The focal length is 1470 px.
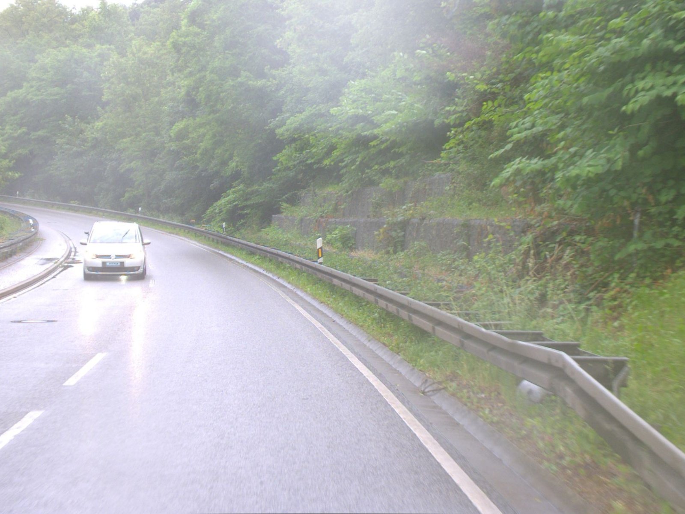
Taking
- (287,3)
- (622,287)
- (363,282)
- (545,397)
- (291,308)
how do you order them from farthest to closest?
(287,3), (291,308), (363,282), (622,287), (545,397)

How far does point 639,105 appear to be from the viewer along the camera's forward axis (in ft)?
56.0

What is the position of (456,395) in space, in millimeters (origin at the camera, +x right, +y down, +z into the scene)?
(1047, 1267, 13496)

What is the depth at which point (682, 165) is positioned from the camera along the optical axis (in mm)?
16453

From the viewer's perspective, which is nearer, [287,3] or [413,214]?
[413,214]

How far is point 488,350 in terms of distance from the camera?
1317 cm

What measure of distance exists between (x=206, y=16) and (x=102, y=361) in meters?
56.4

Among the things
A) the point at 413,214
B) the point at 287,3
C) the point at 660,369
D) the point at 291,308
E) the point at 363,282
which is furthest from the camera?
the point at 287,3

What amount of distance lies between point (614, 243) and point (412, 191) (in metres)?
17.9

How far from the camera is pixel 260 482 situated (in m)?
9.11

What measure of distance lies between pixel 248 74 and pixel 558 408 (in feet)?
200

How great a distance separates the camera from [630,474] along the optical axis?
8.64 m

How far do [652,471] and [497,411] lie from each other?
454cm

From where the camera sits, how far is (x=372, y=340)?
2128cm

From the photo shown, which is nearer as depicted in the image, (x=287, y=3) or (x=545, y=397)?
(x=545, y=397)

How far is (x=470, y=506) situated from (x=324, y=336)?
44.4ft

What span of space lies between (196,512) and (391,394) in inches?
242

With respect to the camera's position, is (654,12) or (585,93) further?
(585,93)

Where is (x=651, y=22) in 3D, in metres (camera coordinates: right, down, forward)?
(3.48, -2.62, 16.61)

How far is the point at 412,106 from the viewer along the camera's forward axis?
35.6 metres

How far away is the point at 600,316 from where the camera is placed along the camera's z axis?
1649 cm

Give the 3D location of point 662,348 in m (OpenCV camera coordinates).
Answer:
(3.03, 0.86, 13.98)

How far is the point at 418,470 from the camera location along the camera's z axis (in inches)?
380
